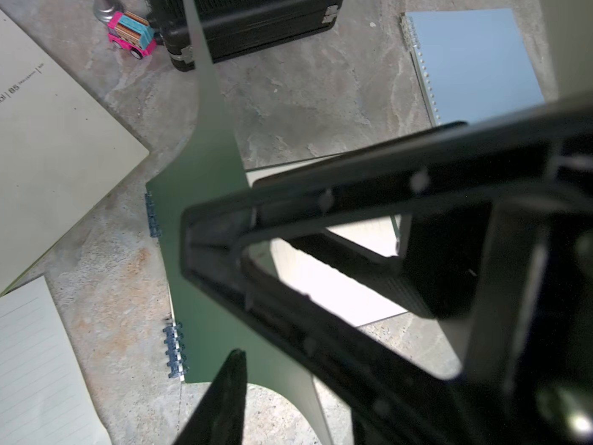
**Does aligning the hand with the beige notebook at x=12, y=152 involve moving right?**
No

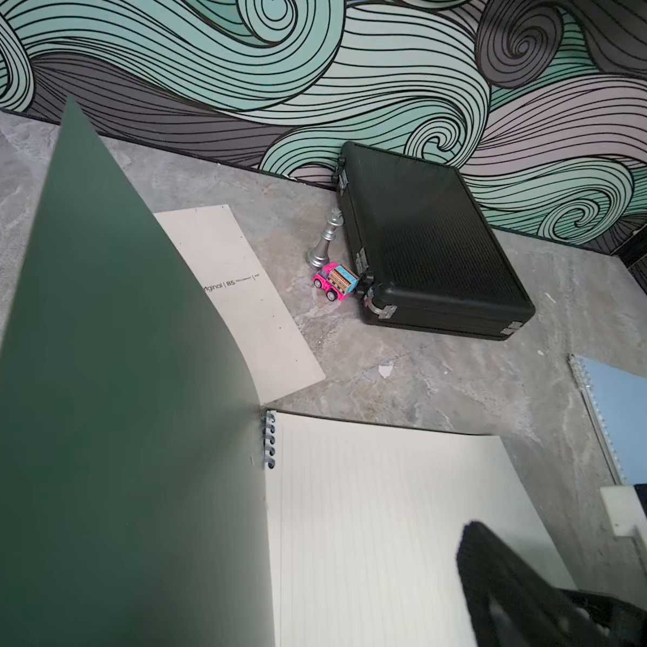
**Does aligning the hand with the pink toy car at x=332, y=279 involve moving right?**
Yes

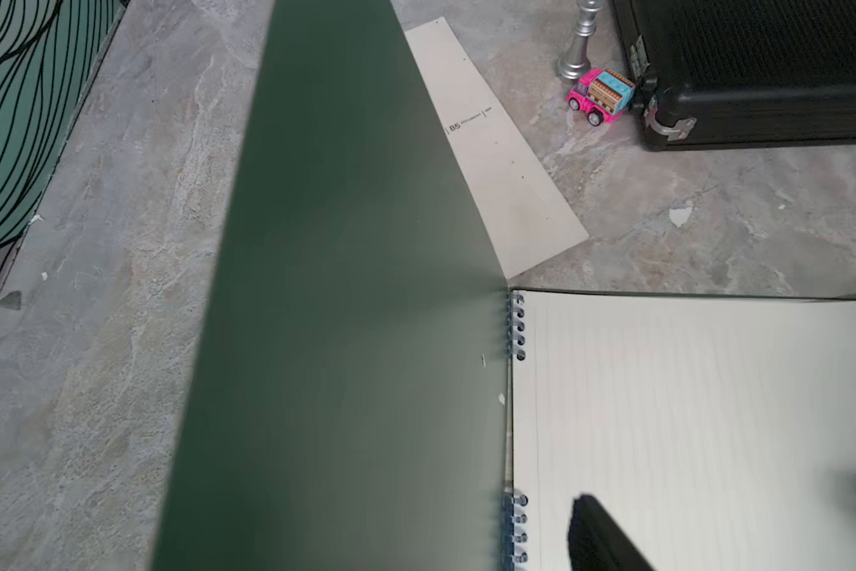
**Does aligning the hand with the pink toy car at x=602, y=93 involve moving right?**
Yes

